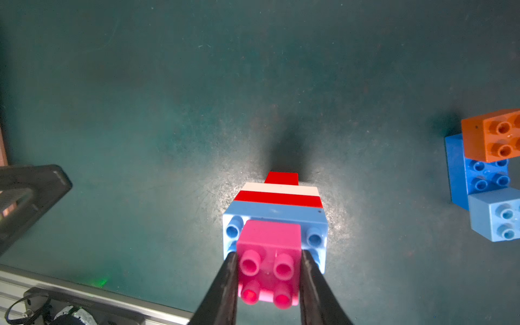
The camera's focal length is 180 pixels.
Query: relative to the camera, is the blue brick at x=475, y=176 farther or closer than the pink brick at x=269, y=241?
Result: Farther.
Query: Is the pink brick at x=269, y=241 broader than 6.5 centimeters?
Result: No.
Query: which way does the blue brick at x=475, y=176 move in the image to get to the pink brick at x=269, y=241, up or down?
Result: Down.
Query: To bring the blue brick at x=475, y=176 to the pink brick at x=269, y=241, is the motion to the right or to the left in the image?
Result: Left.
